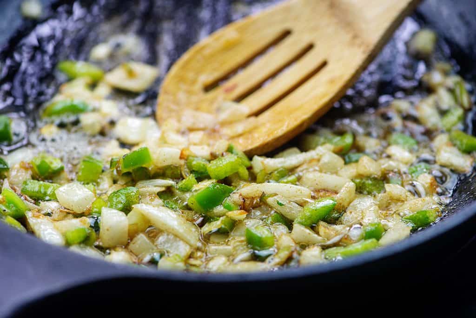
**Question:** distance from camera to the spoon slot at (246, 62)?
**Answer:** Around 35.9 centimetres.

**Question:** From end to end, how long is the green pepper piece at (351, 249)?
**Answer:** It's 1.9 centimetres long.

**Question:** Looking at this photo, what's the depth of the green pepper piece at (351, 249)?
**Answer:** 26.6 centimetres.

